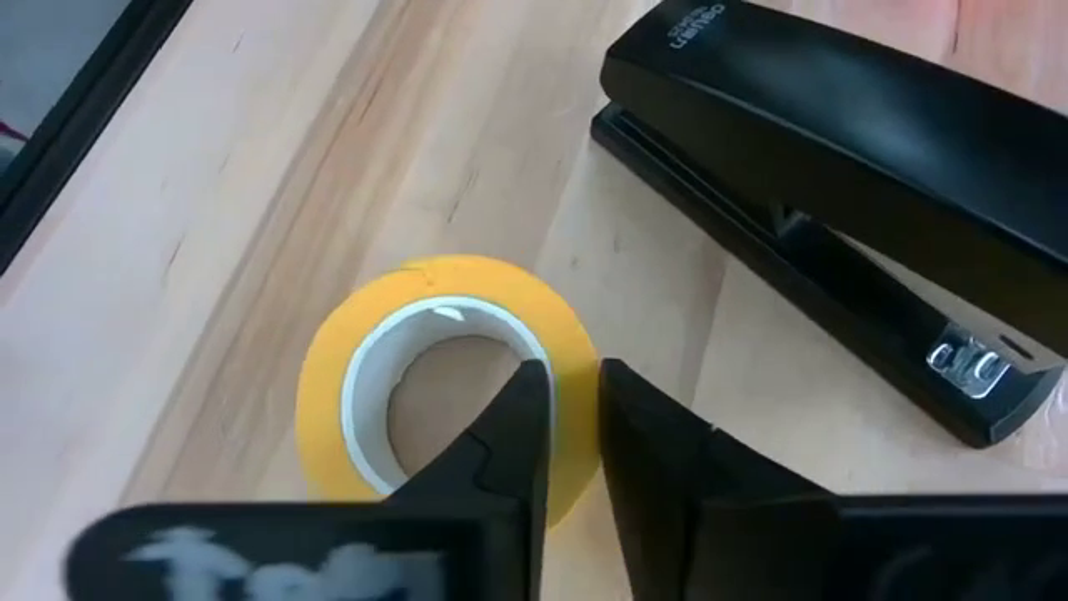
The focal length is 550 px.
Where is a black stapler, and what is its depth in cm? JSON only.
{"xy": [861, 167], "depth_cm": 8.8}
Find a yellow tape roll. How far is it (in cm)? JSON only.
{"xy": [451, 297], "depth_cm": 11.0}
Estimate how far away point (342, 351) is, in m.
0.109
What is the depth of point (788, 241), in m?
0.123
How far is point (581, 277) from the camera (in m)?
0.129
